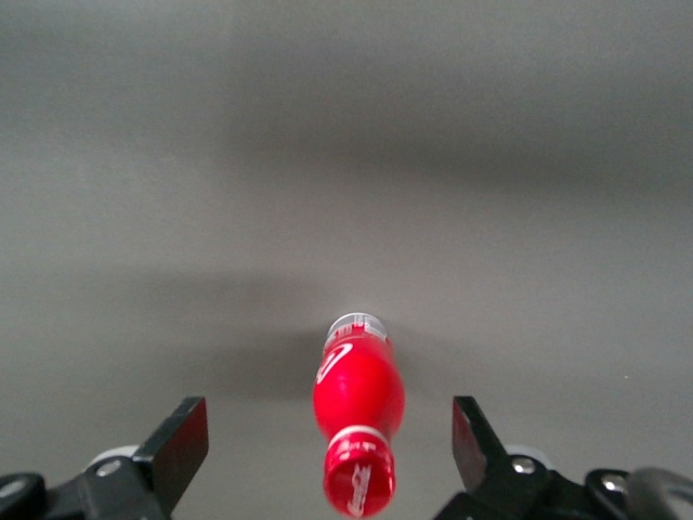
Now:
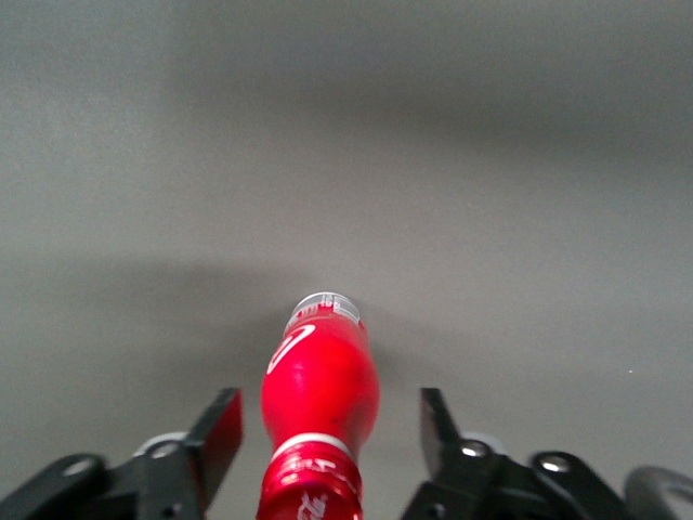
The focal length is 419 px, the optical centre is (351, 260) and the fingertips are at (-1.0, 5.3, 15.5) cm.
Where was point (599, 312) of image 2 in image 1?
[596, 324]
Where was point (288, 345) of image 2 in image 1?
[332, 361]
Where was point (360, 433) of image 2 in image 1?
[391, 426]
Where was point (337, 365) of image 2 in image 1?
[371, 375]
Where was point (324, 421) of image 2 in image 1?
[365, 417]
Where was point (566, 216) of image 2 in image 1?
[563, 242]
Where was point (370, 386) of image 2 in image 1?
[397, 390]
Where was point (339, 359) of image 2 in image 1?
[372, 370]
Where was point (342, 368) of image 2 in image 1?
[375, 378]
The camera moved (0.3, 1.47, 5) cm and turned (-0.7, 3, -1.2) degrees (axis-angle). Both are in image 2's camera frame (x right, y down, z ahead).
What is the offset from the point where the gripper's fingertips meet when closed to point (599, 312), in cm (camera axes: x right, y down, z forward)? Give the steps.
Match in image 1: (596, 324)
Lens distortion: small
With the camera's turn undone = (596, 324) rotated by (0.7, -3, 1.2) degrees = (566, 322)
Parallax in x = 566 - 599 = -33 px
Pixels from centre = 566 - 351 = 215 px
Depth = (focal length * move right - pixels from centre * move ahead) / parallax = (419 * 0.3 - 215 * 5) / (-33) = (125.7 - 1075) / (-33) = -949.3 / (-33) = 28.8 cm
Right of the camera ~ 17.2 cm
Down from the camera ~ 3.6 cm
From the fingertips = (right, down, depth) - fingertips = (17.2, 3.6, 28.8) - (-1.0, 5.3, 15.5) = (18.2, -1.7, 13.3) cm
Would the fingertips close on that exact spot? no
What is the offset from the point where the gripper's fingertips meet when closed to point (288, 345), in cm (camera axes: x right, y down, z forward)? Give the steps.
Match in image 1: (332, 361)
Lens distortion: small
With the camera's turn undone = (332, 361) rotated by (0.7, -3, 1.2) degrees = (308, 355)
Parallax in x = 308 - 288 = 20 px
Pixels from centre = 308 - 351 = -43 px
Depth = (focal length * move right - pixels from centre * move ahead) / parallax = (419 * 0.3 - (-43) * 5) / 20 = (125.7 - (-215)) / 20 = 340.7 / 20 = 17.0 cm
Right of the camera = (x - centre x) * depth / focal length = (288 - 351) * 17.0 / 419 = -2.6 cm
Down from the camera = (y - centre y) * depth / focal length = (345 - 260) * 17.0 / 419 = 3.4 cm
From the fingertips = (right, down, depth) - fingertips = (-2.6, 3.4, 17.0) - (-1.0, 5.3, 15.5) = (-1.6, -1.9, 1.5) cm
Would the fingertips close on that exact spot? no
